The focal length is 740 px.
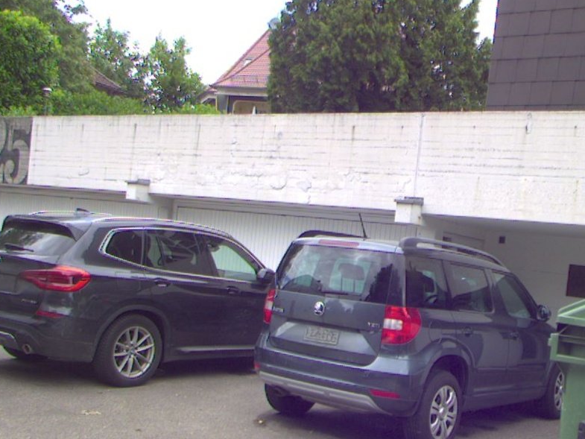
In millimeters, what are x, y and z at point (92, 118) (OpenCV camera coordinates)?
(-4439, -2124, 17629)

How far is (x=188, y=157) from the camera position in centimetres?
1265

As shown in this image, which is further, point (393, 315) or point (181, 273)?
point (181, 273)

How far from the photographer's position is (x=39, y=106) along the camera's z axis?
17600mm

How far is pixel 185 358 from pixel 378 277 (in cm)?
223

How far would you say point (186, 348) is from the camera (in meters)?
7.97

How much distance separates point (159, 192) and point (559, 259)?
6717 millimetres

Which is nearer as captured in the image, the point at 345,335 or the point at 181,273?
the point at 345,335

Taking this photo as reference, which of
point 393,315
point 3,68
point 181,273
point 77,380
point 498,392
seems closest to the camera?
point 393,315

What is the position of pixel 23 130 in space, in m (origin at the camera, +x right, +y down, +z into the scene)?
(-5.23, -1.63, 15.57)

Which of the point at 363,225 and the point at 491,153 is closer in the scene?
the point at 491,153

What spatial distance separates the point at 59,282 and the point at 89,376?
1402mm

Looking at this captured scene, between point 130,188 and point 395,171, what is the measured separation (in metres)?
5.05

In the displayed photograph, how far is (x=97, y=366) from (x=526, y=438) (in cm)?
414

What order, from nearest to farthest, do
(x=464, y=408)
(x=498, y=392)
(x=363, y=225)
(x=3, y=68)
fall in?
(x=464, y=408), (x=498, y=392), (x=363, y=225), (x=3, y=68)

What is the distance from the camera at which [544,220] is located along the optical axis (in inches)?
344

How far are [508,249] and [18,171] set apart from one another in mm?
9763

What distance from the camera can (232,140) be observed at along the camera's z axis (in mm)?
12103

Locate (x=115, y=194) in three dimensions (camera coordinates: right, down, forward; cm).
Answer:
(-321, -41, 1427)

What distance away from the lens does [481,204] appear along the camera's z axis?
930 centimetres

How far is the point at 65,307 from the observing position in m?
6.83

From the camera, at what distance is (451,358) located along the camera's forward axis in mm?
6081

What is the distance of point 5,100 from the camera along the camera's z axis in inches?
673
